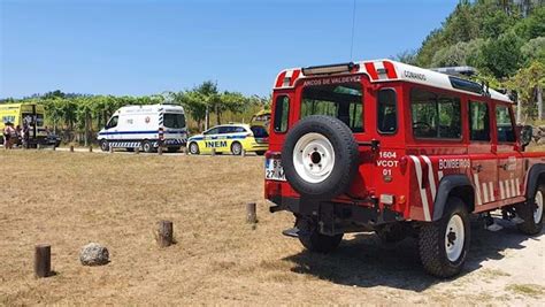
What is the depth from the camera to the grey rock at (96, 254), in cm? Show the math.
Opposite edges: (79, 254), (109, 254)
Real span across the line of sight ≈ 39.6 cm
Apparent span = 109 - 79 = 30 px
Focal length ≈ 560 px
Distance = focal length · real span / apparent span = 560 · 39.6 / 30 = 739.2 cm
